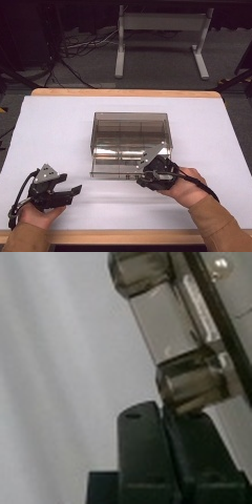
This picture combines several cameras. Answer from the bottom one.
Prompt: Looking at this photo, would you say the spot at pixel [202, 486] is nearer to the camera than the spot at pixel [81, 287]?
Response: Yes.

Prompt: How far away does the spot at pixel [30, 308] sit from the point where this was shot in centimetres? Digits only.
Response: 18.5

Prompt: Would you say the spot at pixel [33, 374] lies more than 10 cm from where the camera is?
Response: Yes.

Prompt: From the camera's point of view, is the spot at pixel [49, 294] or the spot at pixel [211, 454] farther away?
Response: spot at pixel [49, 294]

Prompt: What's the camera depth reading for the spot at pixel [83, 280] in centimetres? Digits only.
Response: 18.8

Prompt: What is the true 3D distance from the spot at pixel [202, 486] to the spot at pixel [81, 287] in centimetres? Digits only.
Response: 12.5

